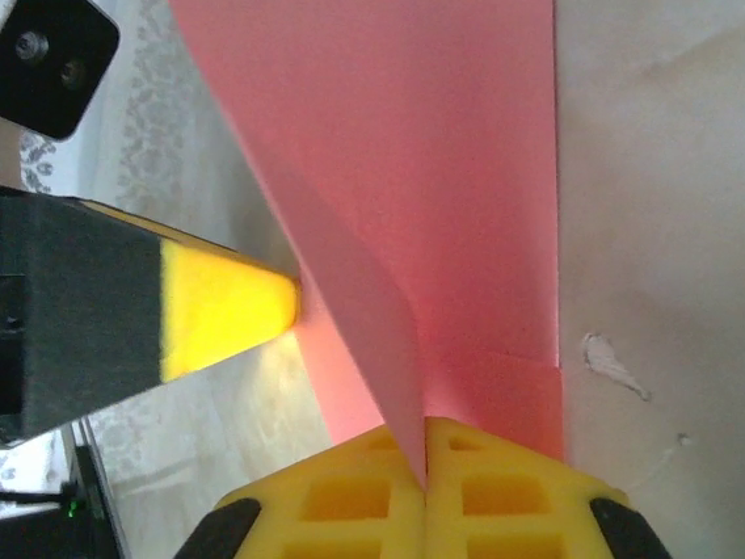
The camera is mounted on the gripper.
Operator: Along the gripper's pointing direction, how far is the fingertip plane from the pink sheet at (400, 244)? No need to be exact.
Robot: Roughly 36 millimeters
Operator: Would you say the end effector should go up or down, in its camera view, to point directly at the pink sheet?
Robot: Up
Operator: how much to nudge the hand left or right for the pink sheet
No need to be exact.
Robot: 5 millimeters to the left
